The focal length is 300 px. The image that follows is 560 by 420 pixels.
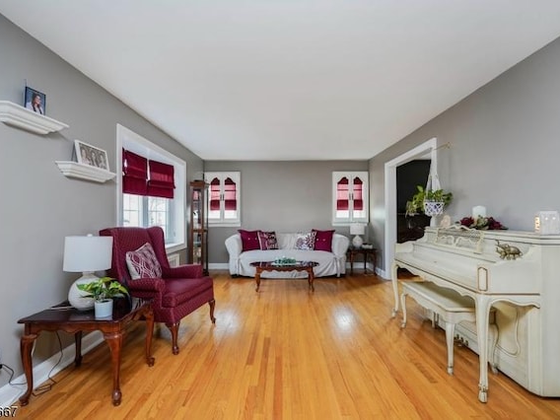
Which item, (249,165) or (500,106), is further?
(249,165)

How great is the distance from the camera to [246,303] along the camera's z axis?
13.5 feet

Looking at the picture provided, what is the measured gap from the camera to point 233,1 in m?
1.76

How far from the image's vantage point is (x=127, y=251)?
285 cm

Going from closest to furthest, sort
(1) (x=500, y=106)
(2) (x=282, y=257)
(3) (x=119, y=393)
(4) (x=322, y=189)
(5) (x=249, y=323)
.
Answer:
1. (3) (x=119, y=393)
2. (1) (x=500, y=106)
3. (5) (x=249, y=323)
4. (2) (x=282, y=257)
5. (4) (x=322, y=189)

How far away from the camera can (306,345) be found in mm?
2746

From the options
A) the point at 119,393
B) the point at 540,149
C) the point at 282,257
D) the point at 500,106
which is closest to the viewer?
the point at 119,393

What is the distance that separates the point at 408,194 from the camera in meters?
6.67

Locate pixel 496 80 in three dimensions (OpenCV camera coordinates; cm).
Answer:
(195, -117, 273)

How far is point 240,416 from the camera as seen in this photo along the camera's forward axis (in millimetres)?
1770

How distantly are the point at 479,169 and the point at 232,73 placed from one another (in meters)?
2.54

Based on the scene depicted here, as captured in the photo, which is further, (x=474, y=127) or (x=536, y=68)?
(x=474, y=127)

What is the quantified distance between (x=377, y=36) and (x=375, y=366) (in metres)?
2.44

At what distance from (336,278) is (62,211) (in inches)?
179

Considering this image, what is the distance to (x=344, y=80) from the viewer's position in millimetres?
2768

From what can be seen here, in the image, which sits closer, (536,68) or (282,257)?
(536,68)

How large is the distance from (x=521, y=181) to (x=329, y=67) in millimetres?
1835

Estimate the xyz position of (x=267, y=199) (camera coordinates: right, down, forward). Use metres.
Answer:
(-0.27, -0.23, 6.77)

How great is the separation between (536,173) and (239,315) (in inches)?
125

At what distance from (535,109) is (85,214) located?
3819mm

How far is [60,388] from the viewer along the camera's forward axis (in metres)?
2.07

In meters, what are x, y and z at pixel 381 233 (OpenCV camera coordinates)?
(1.96, 0.45, 5.88)

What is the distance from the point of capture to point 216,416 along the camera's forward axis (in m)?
1.78
